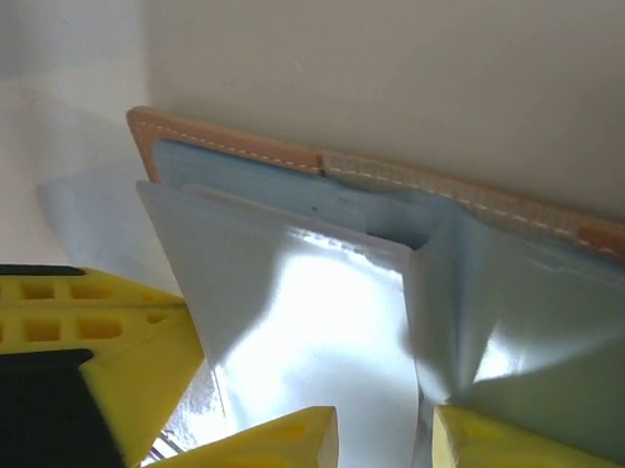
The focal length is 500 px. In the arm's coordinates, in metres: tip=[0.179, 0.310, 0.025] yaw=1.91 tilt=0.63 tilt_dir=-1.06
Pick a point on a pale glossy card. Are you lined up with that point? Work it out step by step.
Pale glossy card: at (305, 316)
Where the gripper would land if lowered straight down: (396, 419)
Gap right in the image ≈ -0.021 m
Gap up in the image ≈ 0.017 m
Image right, in the arm's axes = (cos(yaw), sin(yaw)) = (cos(1.91), sin(1.91)) = (-0.333, 0.943)
Image up, in the arm's axes = (-sin(yaw), cos(yaw)) = (-0.943, -0.333)
Move = gap right * image right + gap up * image up = -0.021 * (-0.333, 0.943) + 0.017 * (-0.943, -0.333) = (-0.009, -0.025) m
Target = tip + move = (0.179, 0.310) + (-0.009, -0.025) = (0.170, 0.285) m
Length of the move = sqrt((-0.009)^2 + (-0.025)^2) = 0.027 m
Lined up (within 0.02 m)? 0.027 >= 0.02, so no
